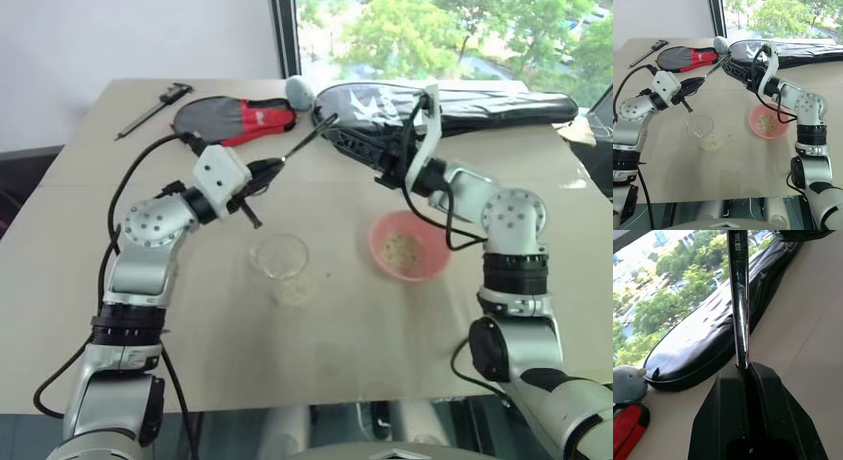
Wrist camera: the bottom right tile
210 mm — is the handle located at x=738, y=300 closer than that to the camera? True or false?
True
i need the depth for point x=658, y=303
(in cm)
That's 95.5 cm.
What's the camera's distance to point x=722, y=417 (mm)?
I'd estimate 62 mm.
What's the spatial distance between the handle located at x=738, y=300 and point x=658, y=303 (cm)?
Around 91.8 cm.
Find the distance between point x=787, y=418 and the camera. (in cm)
Close to 6.3 cm.
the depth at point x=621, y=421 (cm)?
I'd estimate 30.4 cm.
